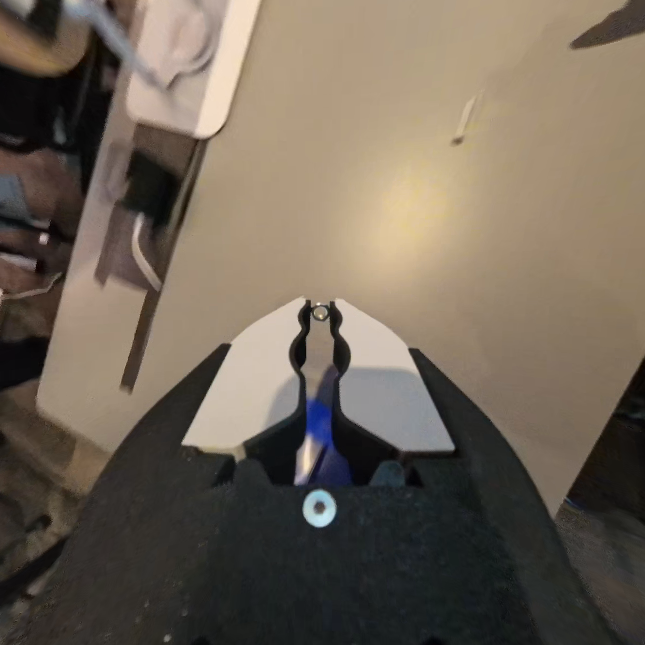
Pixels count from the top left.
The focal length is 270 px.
Operator: in the picture how much farther away the spot at 102,19 is than the silver nut at 319,313
Robot: Approximately 128 millimetres.
Operator: From where this photo was taken, how far away is the spot at 641,462?
Robot: 333 millimetres, roughly.
Operator: Give me the direct distance from the silver nut at 319,313 to the spot at 102,19.
Robot: Approximately 398 millimetres.
Operator: How far away does the spot at 595,483 sit from the point where this was shot?
Robot: Its depth is about 364 millimetres.
